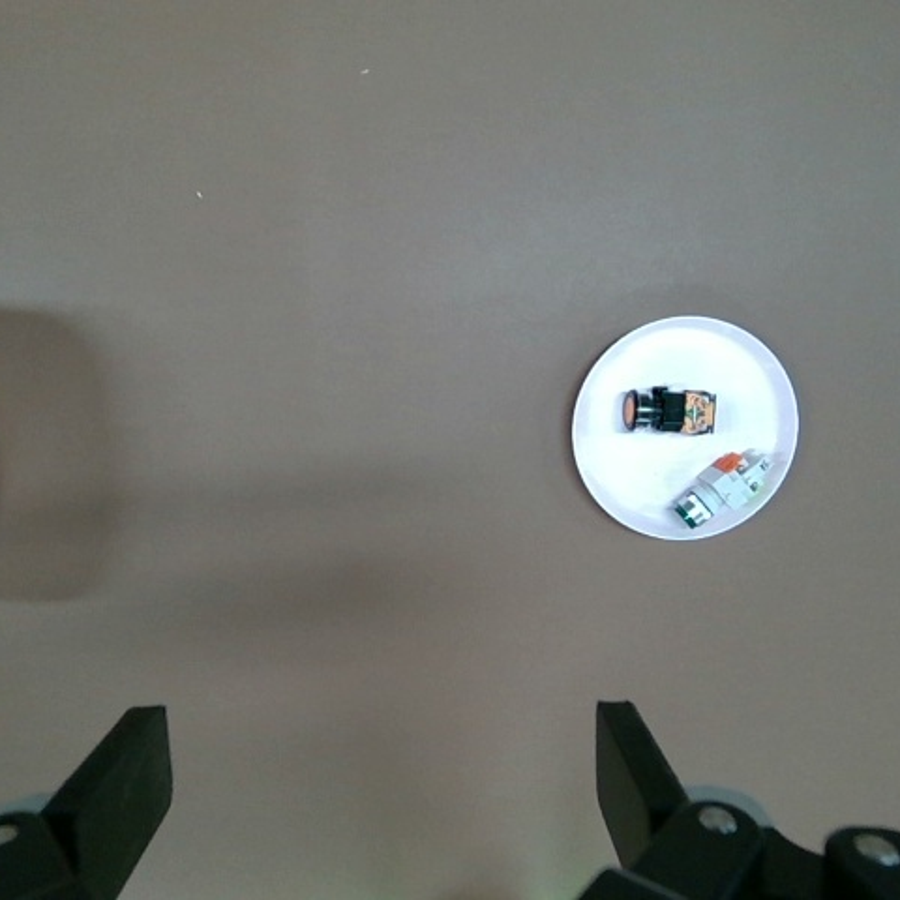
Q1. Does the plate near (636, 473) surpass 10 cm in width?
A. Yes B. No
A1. A

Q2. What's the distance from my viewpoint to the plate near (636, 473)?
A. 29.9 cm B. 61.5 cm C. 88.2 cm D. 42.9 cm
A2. B

